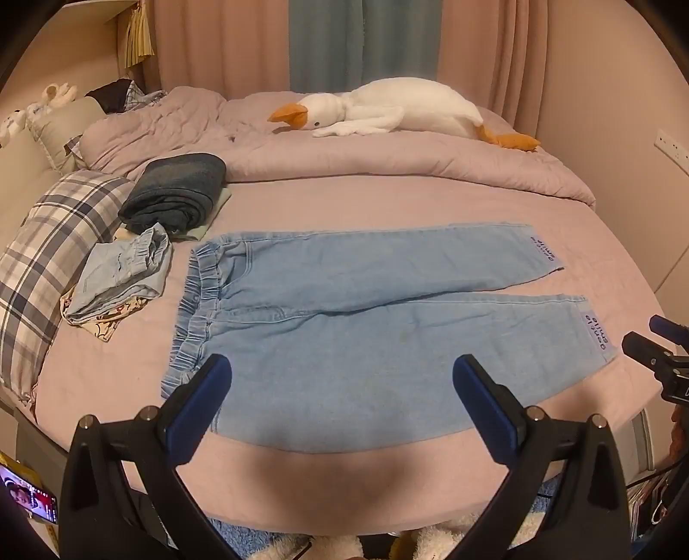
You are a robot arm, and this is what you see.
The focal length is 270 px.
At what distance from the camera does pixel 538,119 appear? 108.1 centimetres
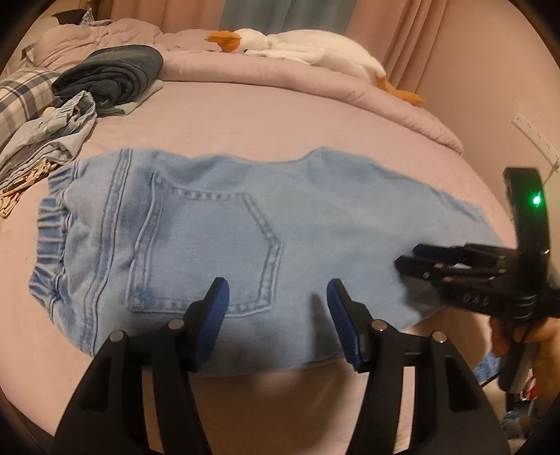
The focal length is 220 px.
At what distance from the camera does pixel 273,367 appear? 10.6 centimetres
